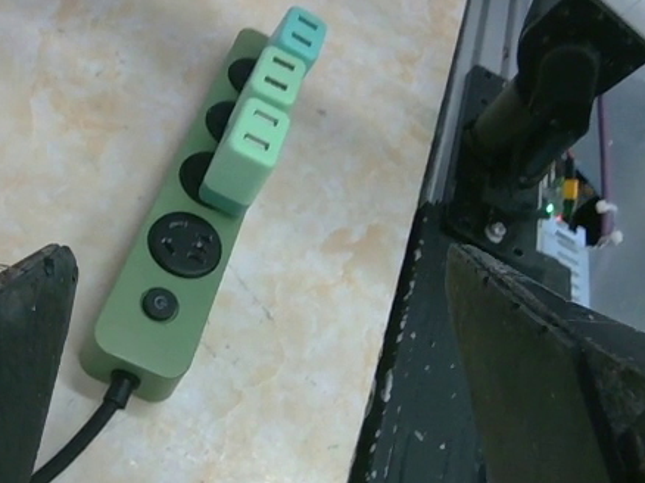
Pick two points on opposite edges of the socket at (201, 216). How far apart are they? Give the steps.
Real size: about 4.4 cm
Edges: (158, 196), (238, 234)
Size in pixels = sqrt((238 - 158)^2 + (234 - 196)^2) = 89 px
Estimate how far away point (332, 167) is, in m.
0.423
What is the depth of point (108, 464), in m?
0.266
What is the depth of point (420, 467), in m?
0.316
